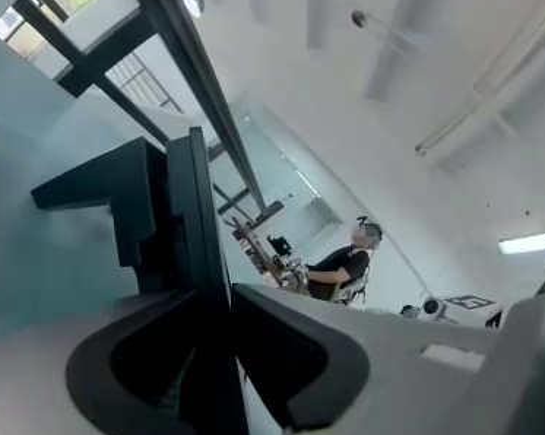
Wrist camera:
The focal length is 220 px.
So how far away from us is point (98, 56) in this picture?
0.26 meters.
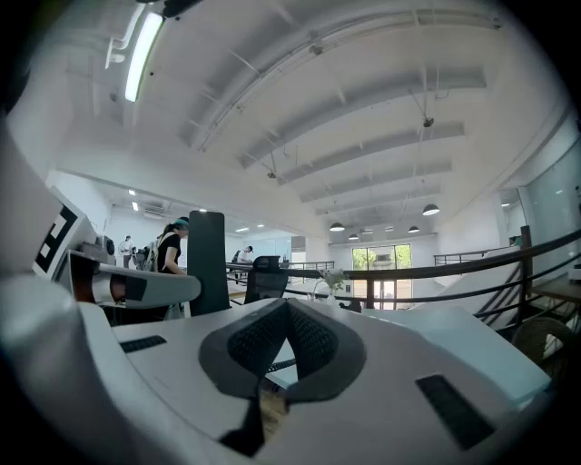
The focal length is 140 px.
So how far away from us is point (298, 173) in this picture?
4.19 meters.
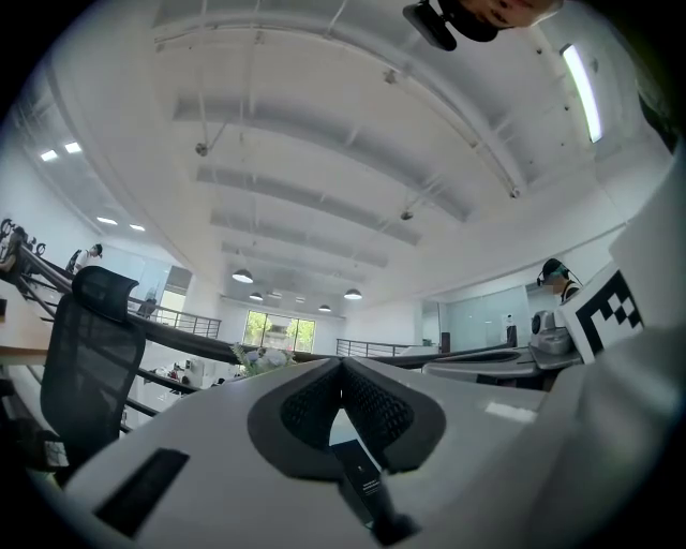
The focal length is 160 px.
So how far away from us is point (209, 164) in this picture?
2.37 meters.
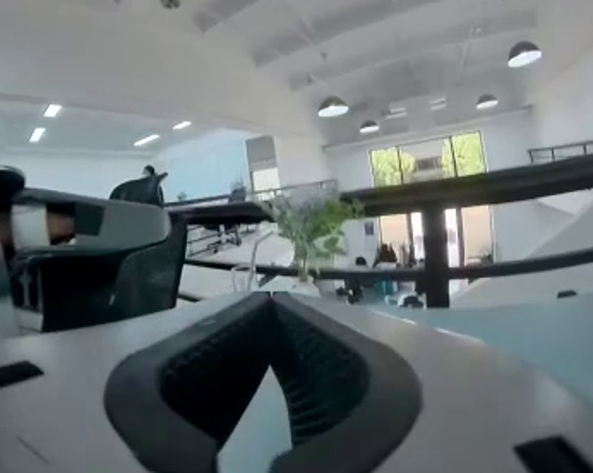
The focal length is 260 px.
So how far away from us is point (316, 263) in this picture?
0.53 meters.
